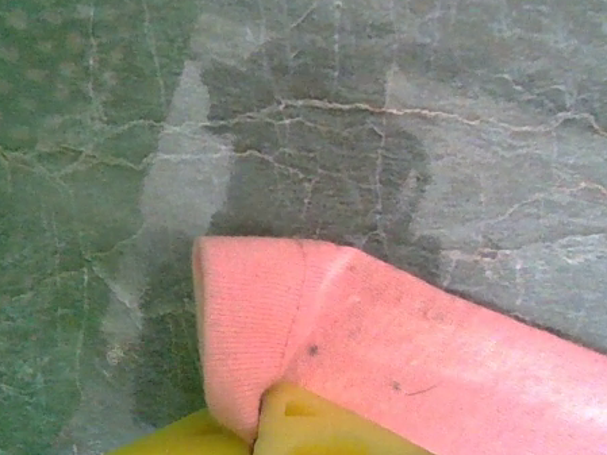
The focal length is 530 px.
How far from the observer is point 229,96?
0.276 ft

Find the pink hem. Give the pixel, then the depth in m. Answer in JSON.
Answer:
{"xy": [245, 312], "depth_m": 0.081}

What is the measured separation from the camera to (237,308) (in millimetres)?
81

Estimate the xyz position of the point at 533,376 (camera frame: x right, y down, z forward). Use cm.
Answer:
(3.8, 2.4, 9.2)

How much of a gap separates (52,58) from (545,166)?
8.1 cm

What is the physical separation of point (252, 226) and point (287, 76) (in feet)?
0.082

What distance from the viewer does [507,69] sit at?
8.5 cm

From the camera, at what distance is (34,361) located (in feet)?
0.305

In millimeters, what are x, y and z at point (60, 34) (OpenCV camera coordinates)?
(-39, -31, 81)

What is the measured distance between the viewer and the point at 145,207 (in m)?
0.088

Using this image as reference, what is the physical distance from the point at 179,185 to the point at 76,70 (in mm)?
25

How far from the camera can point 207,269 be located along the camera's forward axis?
3.19 inches

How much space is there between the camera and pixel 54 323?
91 mm

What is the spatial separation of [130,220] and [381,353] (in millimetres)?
48

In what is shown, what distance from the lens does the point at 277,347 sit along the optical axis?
8.6cm
